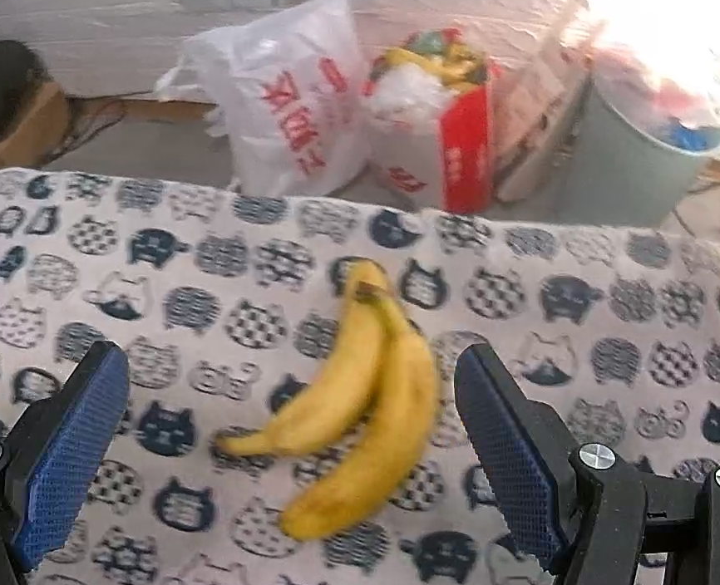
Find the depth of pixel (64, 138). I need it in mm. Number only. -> 949
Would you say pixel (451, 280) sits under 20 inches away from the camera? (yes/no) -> Yes.
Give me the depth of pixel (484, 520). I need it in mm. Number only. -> 291
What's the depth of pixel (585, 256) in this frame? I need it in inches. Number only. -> 13.9
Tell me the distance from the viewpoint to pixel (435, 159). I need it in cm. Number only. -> 68.3
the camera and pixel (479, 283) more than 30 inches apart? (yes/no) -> No.
